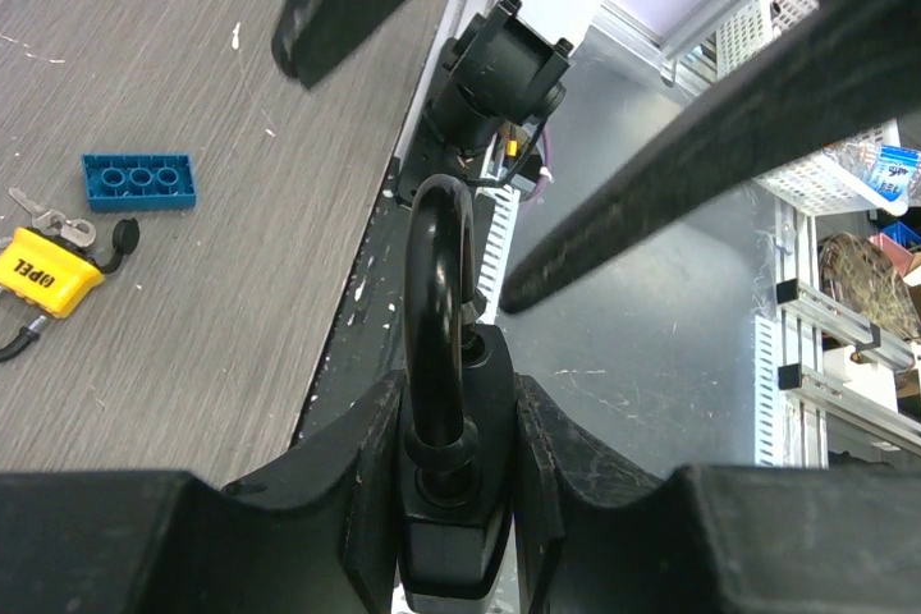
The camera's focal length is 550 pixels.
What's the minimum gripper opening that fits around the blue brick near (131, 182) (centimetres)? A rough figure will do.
4
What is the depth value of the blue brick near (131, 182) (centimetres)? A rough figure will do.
36
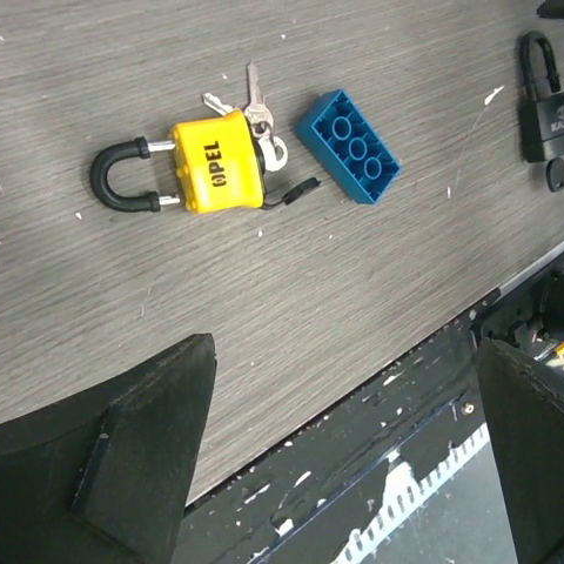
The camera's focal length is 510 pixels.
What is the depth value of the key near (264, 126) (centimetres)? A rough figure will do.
28
